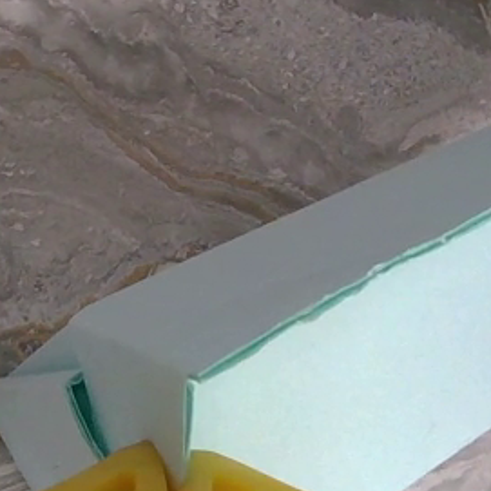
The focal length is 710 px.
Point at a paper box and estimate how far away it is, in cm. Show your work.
Position in the image: (350, 341)
Opposite edges: (341, 193), (457, 450)
Size in pixels = sqrt((457 - 341)**2 + (450 - 193)**2) = 282 px
Physical size ~ 5.3 cm
Depth = focal length * physical size / size in pixels = 710 * 5.3 / 282 = 13.3 cm
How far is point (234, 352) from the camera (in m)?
0.092
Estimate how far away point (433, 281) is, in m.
0.130
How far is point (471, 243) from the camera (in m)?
0.134
